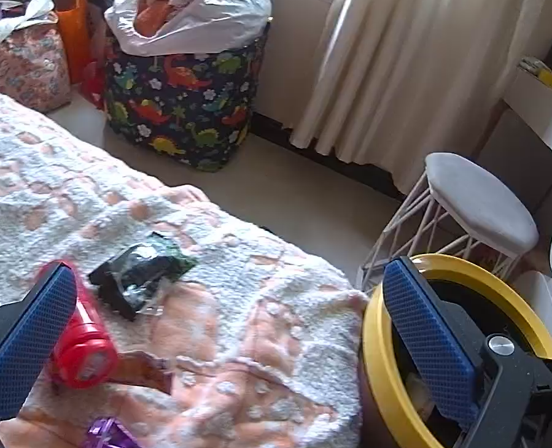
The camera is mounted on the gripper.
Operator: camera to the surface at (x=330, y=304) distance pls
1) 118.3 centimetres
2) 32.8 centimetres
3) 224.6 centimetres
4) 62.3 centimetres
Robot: 2
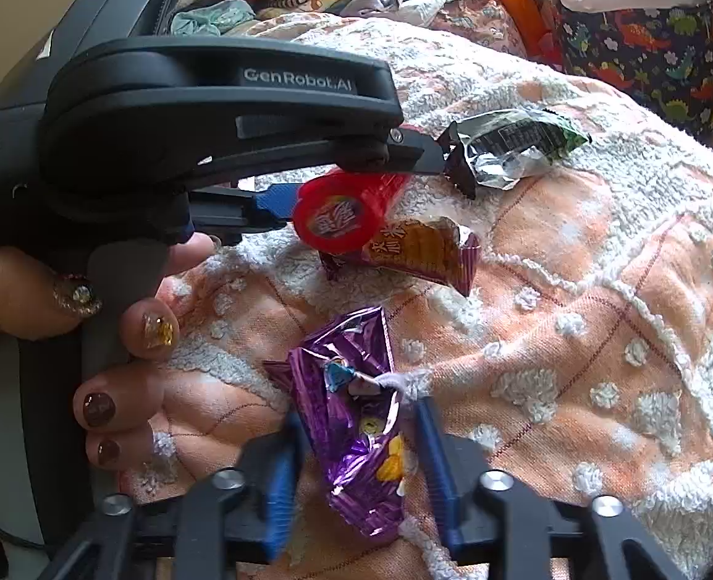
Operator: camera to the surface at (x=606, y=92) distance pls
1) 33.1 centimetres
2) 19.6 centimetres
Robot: 2
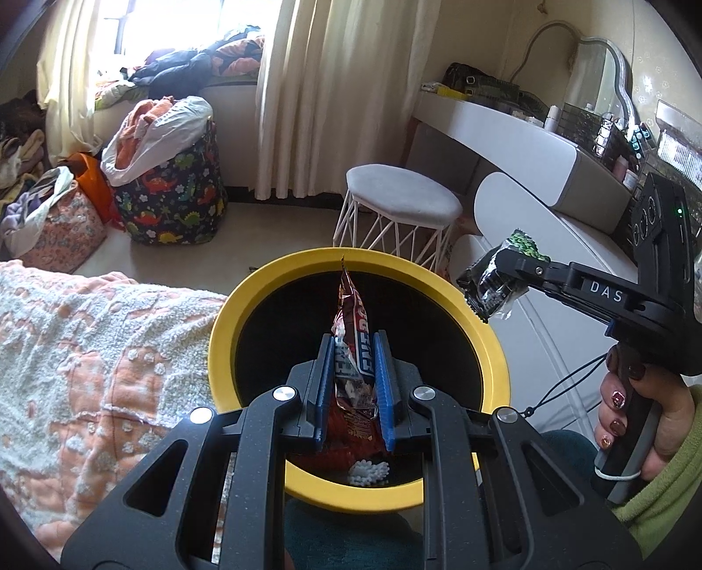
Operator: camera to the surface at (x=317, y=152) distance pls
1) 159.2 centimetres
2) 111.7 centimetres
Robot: 2
